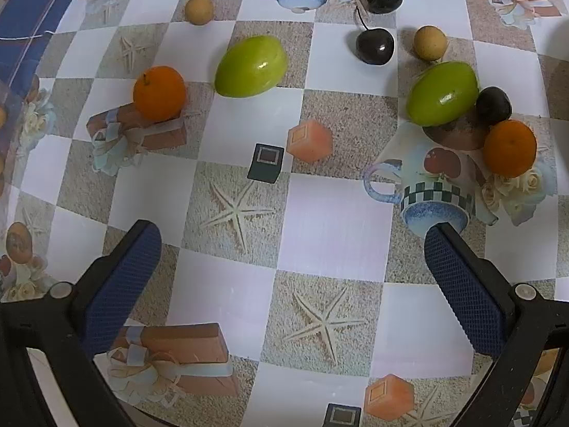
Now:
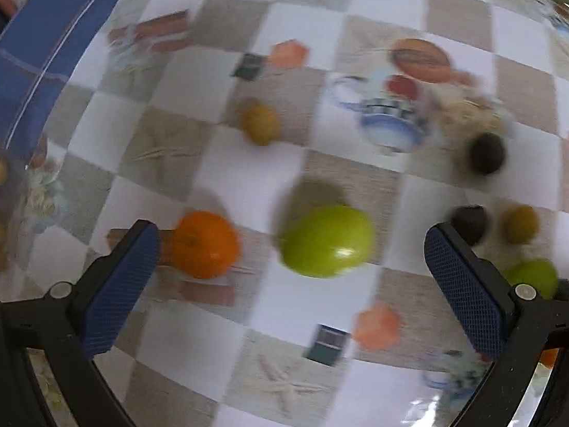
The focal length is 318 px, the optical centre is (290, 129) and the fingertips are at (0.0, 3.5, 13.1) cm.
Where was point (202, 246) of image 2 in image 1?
[154, 82]
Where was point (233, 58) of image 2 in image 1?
out of view
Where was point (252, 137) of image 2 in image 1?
[194, 23]
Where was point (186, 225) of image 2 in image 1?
[143, 76]
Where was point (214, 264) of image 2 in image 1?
[163, 97]
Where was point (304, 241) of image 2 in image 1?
[230, 70]
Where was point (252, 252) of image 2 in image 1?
[197, 98]
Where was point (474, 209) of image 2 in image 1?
[374, 30]
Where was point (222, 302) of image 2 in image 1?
[176, 144]
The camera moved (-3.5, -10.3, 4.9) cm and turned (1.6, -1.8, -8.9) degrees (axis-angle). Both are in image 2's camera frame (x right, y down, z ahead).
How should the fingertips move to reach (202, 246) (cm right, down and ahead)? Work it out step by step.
Match in image 1: (154, 82)
Lens distortion: too large to triangulate
Depth by eye ≈ 15.8 cm
Right of the camera ≈ -4.7 cm
Down from the camera ≈ 6.3 cm
Offset = (right, down, depth) - fingertips = (-4.7, 6.3, 15.8) - (0.0, 3.5, 13.1) = (-4.7, 2.8, 2.7) cm
Would the fingertips close on that exact spot? no
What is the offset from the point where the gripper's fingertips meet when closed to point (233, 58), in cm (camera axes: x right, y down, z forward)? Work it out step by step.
Match in image 1: out of view, so can't triangulate
Depth by eye ≈ 24.5 cm
Right of the camera ≈ -4.5 cm
Down from the camera ≈ -5.6 cm
Offset = (right, down, depth) - fingertips = (-4.5, -5.6, 24.5) - (0.0, 3.5, 13.1) = (-4.5, -9.1, 11.4) cm
Would the fingertips close on that exact spot? no
